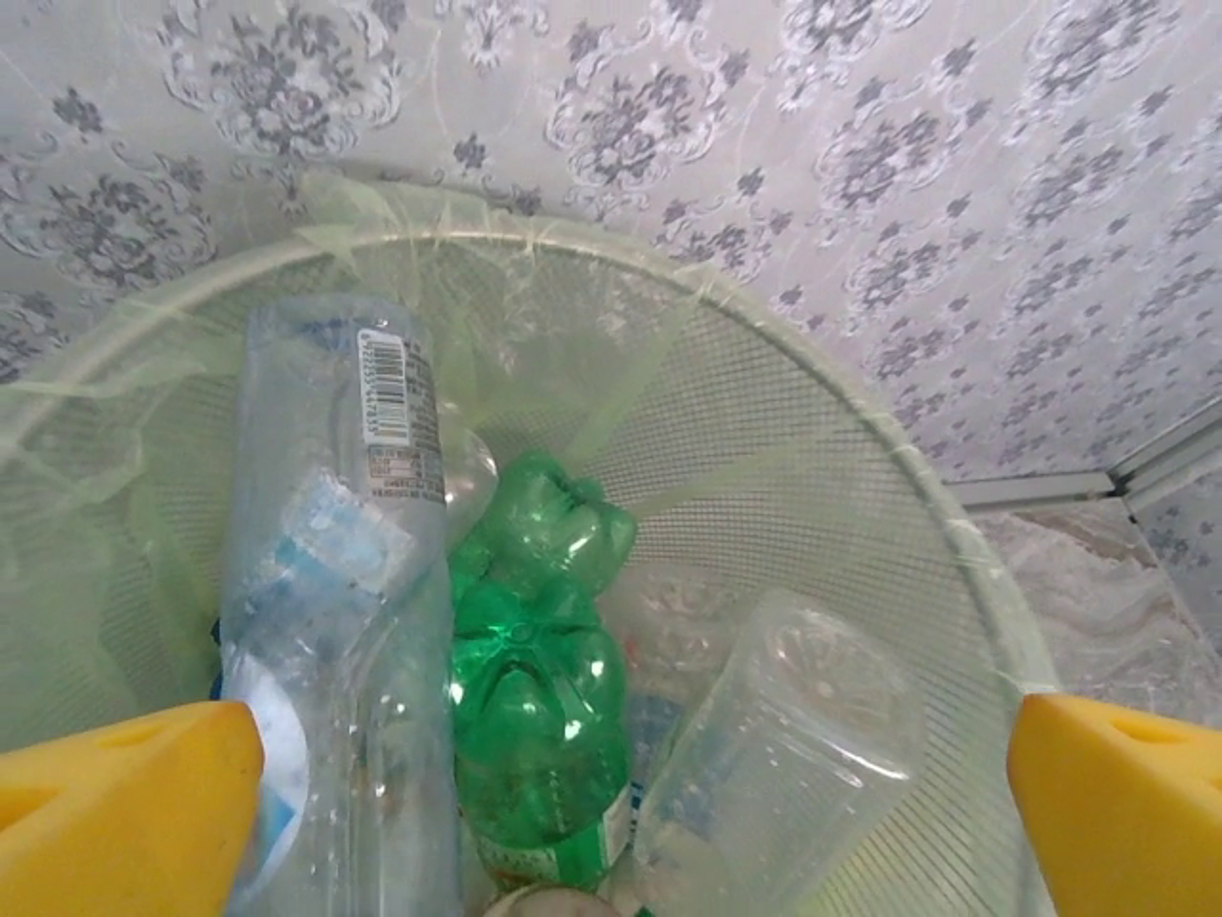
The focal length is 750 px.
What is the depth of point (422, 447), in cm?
18.4
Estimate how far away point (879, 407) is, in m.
0.24
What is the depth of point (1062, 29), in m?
0.28
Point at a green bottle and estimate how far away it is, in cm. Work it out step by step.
Position in the image: (548, 524)
Opposite edges: (484, 516), (602, 589)
Apparent size = sqrt((602 - 484)^2 + (589 - 516)^2) = 139 px
Physical size ≈ 5.1 cm
Depth = focal length * physical size / apparent size = 750 * 5.1 / 139 = 27.5 cm
